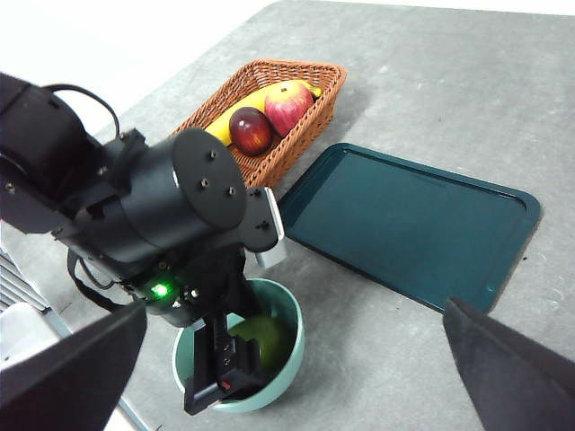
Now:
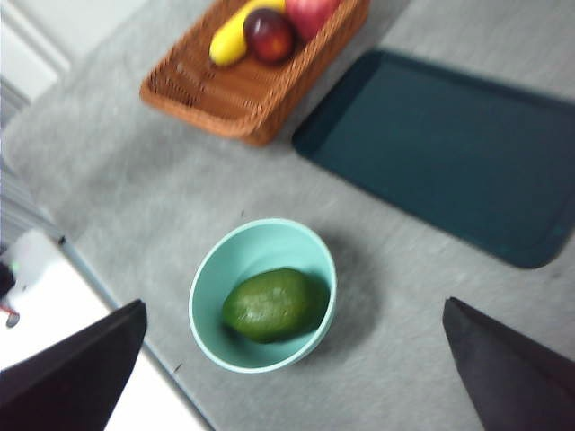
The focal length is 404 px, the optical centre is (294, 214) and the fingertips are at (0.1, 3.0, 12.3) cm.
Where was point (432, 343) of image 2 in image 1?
[392, 390]
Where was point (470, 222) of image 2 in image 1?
[420, 283]
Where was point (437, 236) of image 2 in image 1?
[393, 296]
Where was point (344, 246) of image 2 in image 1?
[315, 307]
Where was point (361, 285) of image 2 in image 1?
[330, 342]
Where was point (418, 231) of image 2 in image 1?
[377, 292]
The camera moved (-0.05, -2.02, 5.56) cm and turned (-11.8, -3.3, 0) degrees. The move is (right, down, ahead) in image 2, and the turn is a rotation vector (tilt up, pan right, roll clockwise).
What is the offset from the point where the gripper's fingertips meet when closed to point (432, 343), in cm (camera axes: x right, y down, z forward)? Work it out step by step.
Same point in image 1: (392, 390)
Lens distortion: small
Corrected for the turn = (392, 390) rotated by (11.8, 3.3, 0) degrees = (410, 300)
Disparity in y = 300 - 343 = -43 px
Pixels from centre = 300 - 214 = 86 px
Depth = (focal length * move down - pixels from centre * move ahead) / disparity = (404 * (-2.02) - 86 * 5.56) / (-43) = (-816.08 - 478.16) / (-43) = -1294.24 / (-43) = 30.1 cm
Right of the camera = (x - centre x) * depth / focal length = (432 - 294) * 30.1 / 404 = 10.3 cm
Down from the camera = (y - centre y) * depth / focal length = (343 - 214) * 30.1 / 404 = 9.6 cm
From the fingertips = (right, down, depth) - fingertips = (10.3, 9.6, 30.1) - (0.1, 3.0, 12.3) = (10.2, 6.6, 17.8) cm
Would closing now pinch that exact spot? no
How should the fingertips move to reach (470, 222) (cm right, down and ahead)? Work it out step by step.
Same point in image 1: (420, 283)
Lens distortion: small
Corrected for the turn = (420, 283) rotated by (11.8, 3.3, 0) degrees = (444, 200)
Disparity in x = 444 - 470 = -26 px
Pixels from centre = 444 - 294 = 150 px
Depth = (focal length * move right - pixels from centre * move ahead) / disparity = (404 * (-0.05) - 150 * 5.56) / (-26) = (-20.2 - 834) / (-26) = -854.2 / (-26) = 32.9 cm
Right of the camera = (x - centre x) * depth / focal length = (470 - 294) * 32.9 / 404 = 14.3 cm
Down from the camera = (y - centre y) * depth / focal length = (222 - 214) * 32.9 / 404 = 0.7 cm
From the fingertips = (right, down, depth) - fingertips = (14.3, 0.7, 32.9) - (0.1, 3.0, 12.3) = (14.2, -2.3, 20.6) cm
Would closing now pinch that exact spot? no
